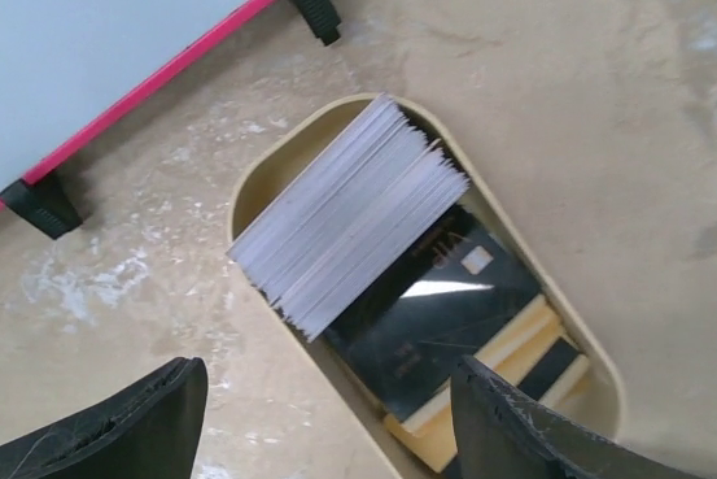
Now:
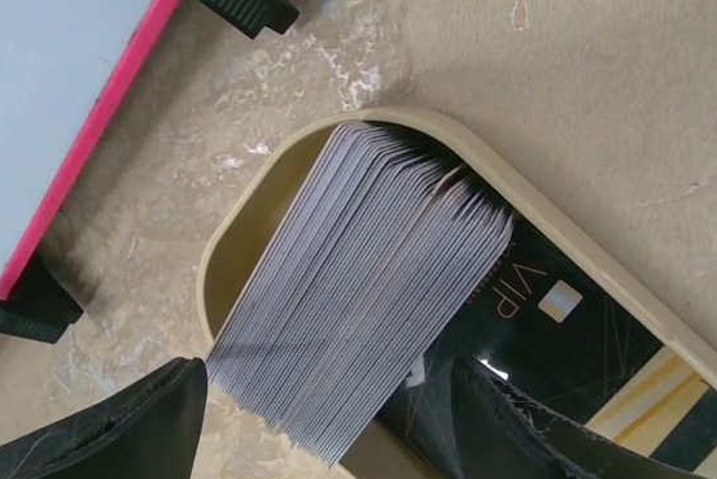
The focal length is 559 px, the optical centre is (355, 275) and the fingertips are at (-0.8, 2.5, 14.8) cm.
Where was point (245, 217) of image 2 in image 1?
[282, 152]
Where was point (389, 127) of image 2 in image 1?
[402, 110]
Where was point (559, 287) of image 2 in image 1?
[477, 250]
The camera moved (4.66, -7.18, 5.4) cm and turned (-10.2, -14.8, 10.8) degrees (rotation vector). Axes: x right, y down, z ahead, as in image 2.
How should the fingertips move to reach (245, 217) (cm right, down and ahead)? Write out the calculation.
In image 1: (282, 152)
Lens distortion: small
Without the rotation = (282, 152) rotated by (10.2, 14.8, -10.8) degrees = (394, 46)
Parallax in y = 46 − 217 = -171 px
Pixels from centre = 46 − 275 = -229 px
Depth = (focal length × move down − pixels from centre × move ahead) / parallax = (559 × (-7.18) − (-229) × 5.4) / (-171) = (-4013.62 − (-1236.6)) / (-171) = -2777.02 / (-171) = 16.2 cm
Right of the camera = (x − centre x) × depth / focal length = (245 − 355) × 16.2 / 559 = -3.2 cm
Down from the camera = (y − centre y) × depth / focal length = (217 − 275) × 16.2 / 559 = -1.7 cm
From the fingertips = (right, down, depth) − fingertips = (-3.2, -1.7, 16.2) − (-0.8, 2.5, 14.8) = (-2.4, -4.2, 1.4) cm
If I closed now, would that point be between the fingertips? no
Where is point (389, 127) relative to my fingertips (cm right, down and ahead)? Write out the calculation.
In image 1: (402, 110)
Lens distortion: small
Without the rotation = (402, 110) rotated by (10.2, 14.8, -10.8) degrees = (516, -39)
Parallax in y = -39 − 127 = -166 px
Pixels from centre = -39 − 275 = -314 px
Depth = (focal length × move down − pixels from centre × move ahead) / parallax = (559 × (-7.18) − (-314) × 5.4) / (-166) = (-4013.62 − (-1695.6)) / (-166) = -2318.02 / (-166) = 14.0 cm
Right of the camera = (x − centre x) × depth / focal length = (389 − 355) × 14.0 / 559 = 0.9 cm
Down from the camera = (y − centre y) × depth / focal length = (127 − 275) × 14.0 / 559 = -3.7 cm
From the fingertips = (right, down, depth) − fingertips = (0.9, -3.7, 14.0) − (-0.8, 2.5, 14.8) = (1.7, -6.2, -0.8) cm
If I closed now, would that point be between the fingertips? no
